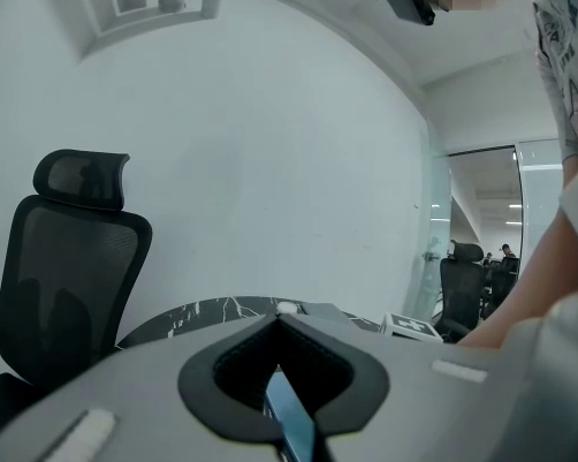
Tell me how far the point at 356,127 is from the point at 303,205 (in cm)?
63.1

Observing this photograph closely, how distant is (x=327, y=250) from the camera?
2.823 feet

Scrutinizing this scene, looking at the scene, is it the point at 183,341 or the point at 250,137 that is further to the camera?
the point at 250,137

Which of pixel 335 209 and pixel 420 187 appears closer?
pixel 335 209

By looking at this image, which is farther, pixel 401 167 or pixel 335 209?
pixel 401 167

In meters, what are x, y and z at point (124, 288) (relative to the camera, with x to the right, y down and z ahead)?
(-0.391, 0.139, 0.306)

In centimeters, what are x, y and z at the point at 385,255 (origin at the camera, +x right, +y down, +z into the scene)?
(66.4, 16.6, 111.4)

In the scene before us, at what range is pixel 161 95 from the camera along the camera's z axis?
46.6cm

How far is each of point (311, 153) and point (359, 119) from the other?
496mm

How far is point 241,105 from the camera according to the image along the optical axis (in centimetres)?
61.7

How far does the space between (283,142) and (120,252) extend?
716mm

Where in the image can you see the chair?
(69, 274)

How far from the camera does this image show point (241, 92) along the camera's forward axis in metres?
0.61

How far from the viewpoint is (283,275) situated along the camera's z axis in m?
0.75

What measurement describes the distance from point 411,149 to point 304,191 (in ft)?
4.06

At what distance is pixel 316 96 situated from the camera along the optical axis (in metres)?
0.79

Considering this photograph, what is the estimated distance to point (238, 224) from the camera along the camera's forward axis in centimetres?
65.1

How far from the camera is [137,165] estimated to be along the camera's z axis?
0.46 metres
